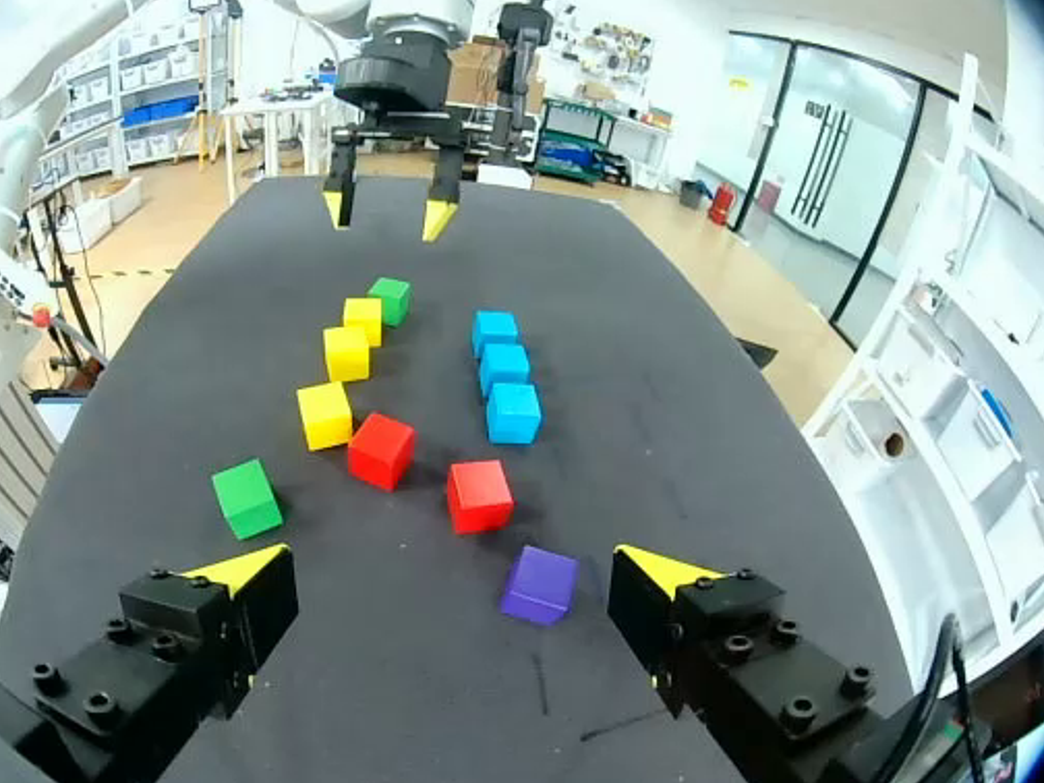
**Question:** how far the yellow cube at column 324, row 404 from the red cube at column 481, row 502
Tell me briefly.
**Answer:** approx 115 mm

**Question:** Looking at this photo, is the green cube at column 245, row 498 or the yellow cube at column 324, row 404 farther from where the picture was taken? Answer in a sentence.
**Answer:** The yellow cube is deeper.

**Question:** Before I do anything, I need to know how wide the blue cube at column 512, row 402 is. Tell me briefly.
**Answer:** Maybe 34 mm.

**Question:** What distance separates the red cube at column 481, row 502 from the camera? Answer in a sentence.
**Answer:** I'd estimate 232 mm.

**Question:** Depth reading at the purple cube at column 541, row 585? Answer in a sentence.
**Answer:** It's roughly 200 mm from the lens.

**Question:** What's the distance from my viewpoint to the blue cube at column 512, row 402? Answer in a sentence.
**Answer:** It's about 291 mm away.

